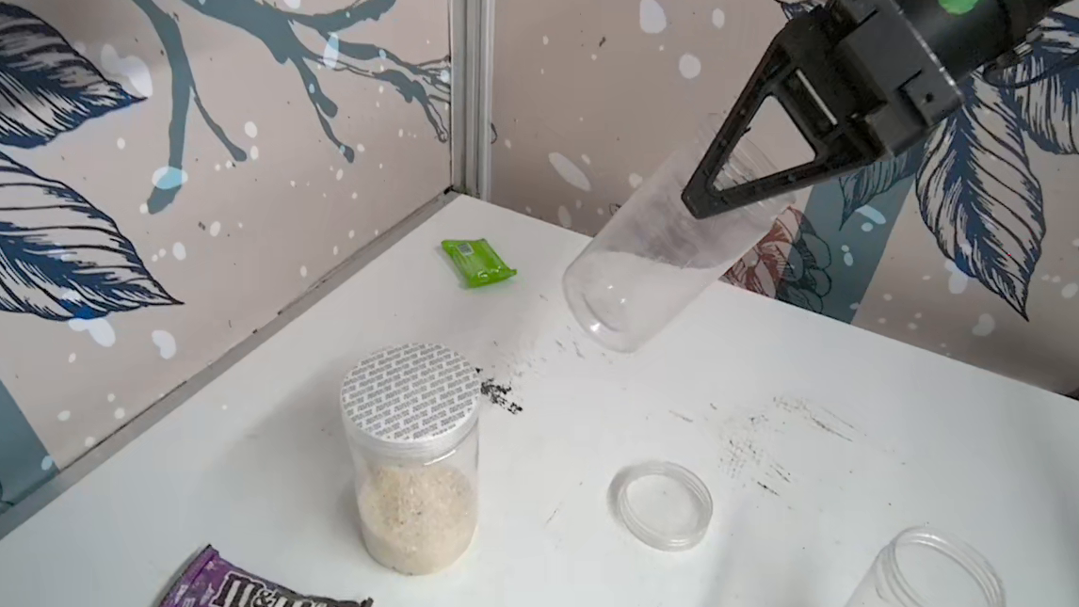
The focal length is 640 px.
Prompt: Would you mind estimating how wide the slim jar seen at (x=410, y=387) is in cm?
Response: 7.3 centimeters.

Prompt: How far from the camera would you say the green packet seen at (x=479, y=262) is in cm?
Response: 69.5 centimeters.

Prompt: Report the longest visible dimension of the slim jar seen at (x=410, y=387). I need it in cm.
Response: 14.1 centimeters.

